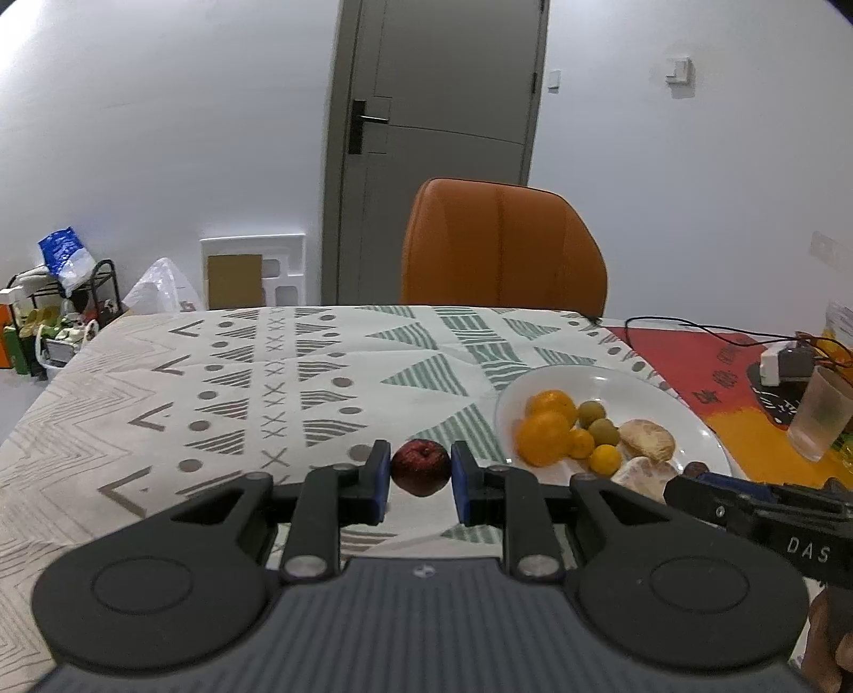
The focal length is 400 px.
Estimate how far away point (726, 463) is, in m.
0.243
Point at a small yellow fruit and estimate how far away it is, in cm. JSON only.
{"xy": [605, 460], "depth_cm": 26.2}
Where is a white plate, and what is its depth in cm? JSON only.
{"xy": [629, 398], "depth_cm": 33.5}
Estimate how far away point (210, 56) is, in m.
1.064
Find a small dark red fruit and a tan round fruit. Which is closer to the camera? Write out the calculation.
Small dark red fruit: pixel (421, 462), depth ≈ 12.9 cm
Tan round fruit: pixel (590, 410), depth ≈ 31.6 cm
Depths: 12.9 < 31.6
Closer: small dark red fruit
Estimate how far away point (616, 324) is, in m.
0.578
